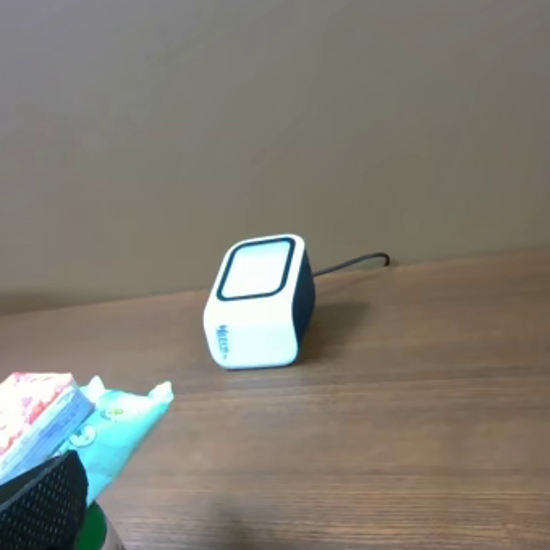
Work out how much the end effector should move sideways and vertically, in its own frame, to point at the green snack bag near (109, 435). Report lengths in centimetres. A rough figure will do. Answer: To center the green snack bag near (109, 435) on the tool axis, the gripper moves 11 cm to the left and 10 cm down.
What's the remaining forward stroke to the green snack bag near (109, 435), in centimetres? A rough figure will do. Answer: Measured along the approach axis, the fingertips are short of the green snack bag near (109, 435) by 13 cm.
